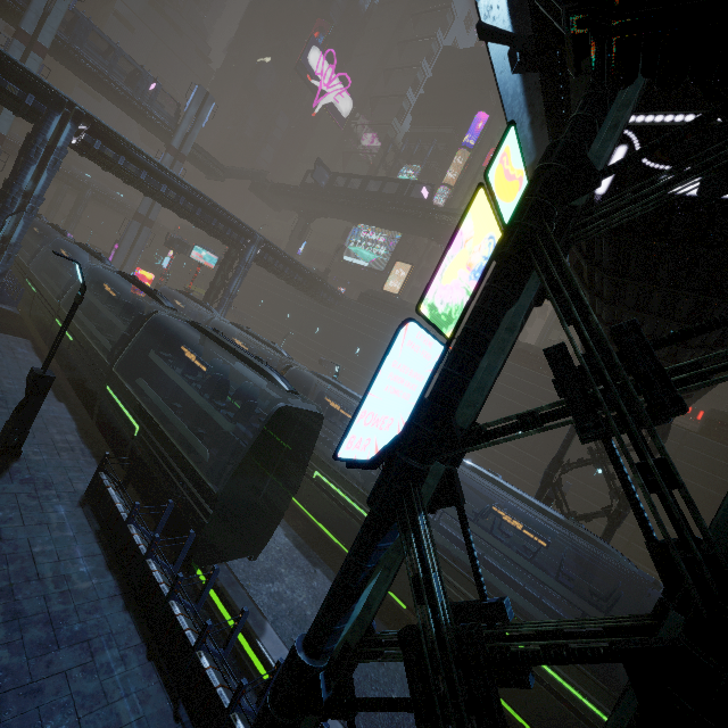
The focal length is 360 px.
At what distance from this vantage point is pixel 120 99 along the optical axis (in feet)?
133

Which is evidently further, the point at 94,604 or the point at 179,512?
the point at 179,512

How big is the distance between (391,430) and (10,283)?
3185 cm

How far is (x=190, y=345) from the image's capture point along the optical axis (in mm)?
15133

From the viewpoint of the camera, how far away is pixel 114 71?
38.7m

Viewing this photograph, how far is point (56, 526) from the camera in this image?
337 inches

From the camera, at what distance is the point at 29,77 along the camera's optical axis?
774 inches

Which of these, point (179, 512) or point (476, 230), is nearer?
point (476, 230)

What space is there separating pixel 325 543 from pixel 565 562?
18.8m

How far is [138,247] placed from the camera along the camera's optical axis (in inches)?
1783

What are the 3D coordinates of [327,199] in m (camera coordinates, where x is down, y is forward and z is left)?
(-22.07, 48.88, 4.96)

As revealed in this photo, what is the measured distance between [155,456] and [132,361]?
4889 millimetres

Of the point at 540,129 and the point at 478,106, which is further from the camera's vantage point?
the point at 478,106

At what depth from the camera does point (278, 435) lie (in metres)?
9.51

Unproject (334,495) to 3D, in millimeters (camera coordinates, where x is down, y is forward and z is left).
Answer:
(5383, 14914, 1188)

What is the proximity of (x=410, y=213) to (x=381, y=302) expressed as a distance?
10.8 meters

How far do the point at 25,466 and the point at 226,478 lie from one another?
5945 mm

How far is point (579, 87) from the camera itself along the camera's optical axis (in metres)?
5.70

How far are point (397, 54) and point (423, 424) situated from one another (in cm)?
9089

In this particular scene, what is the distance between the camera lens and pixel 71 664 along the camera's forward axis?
20.0 ft

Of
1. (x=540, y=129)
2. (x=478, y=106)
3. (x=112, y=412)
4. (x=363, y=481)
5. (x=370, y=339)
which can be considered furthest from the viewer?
(x=478, y=106)

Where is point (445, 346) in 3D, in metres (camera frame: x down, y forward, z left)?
(-0.18, 3.63, -0.81)

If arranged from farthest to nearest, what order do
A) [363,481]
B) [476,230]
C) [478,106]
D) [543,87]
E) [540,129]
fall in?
[478,106] > [363,481] > [540,129] > [543,87] > [476,230]
